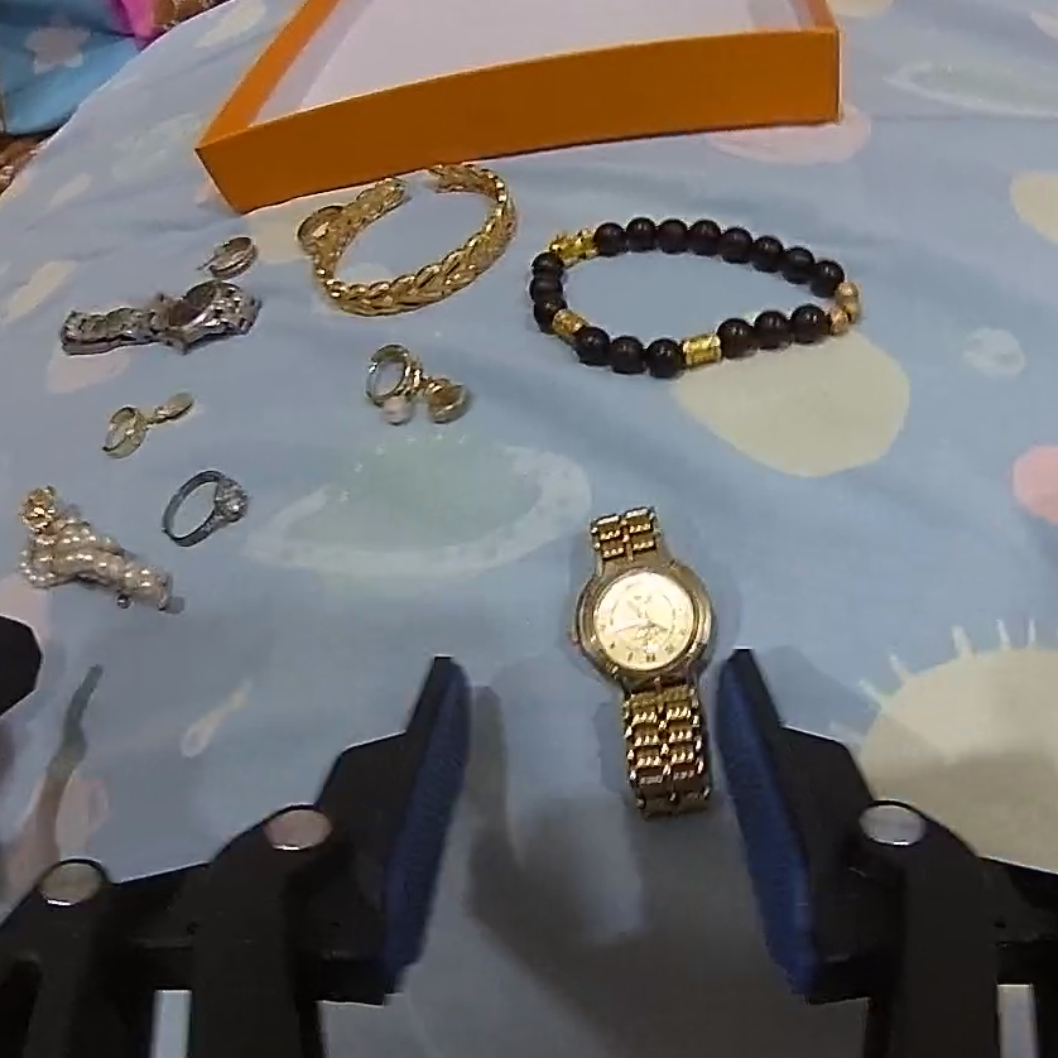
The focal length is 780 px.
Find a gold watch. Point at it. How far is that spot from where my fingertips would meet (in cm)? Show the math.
Where the fingertips would meet: pixel (596, 705), depth: about 12.9 cm
Gold watch: pixel (645, 610), depth: about 12.8 cm
Forward = object depth - fingertip depth = 12.8 - 12.9 = -0.1 cm
Right of the fingertips: about 0.8 cm
Down from the fingertips: about -1.6 cm
Straight-line distance = sqrt(forward^2 + right^2 + down^2) = sqrt((-0.1)^2 + 0.8^2 + (-1.6)^2) = 1.8 cm
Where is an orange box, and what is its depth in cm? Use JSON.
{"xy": [665, 6], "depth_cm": 26.9}
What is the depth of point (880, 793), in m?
0.111
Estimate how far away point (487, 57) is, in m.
0.272
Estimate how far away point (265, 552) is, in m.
0.160
